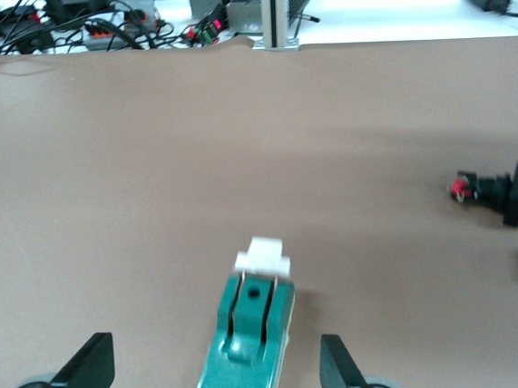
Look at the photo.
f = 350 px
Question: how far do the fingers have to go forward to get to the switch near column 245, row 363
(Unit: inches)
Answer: about 2 in

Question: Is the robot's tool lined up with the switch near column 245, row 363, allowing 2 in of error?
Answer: yep

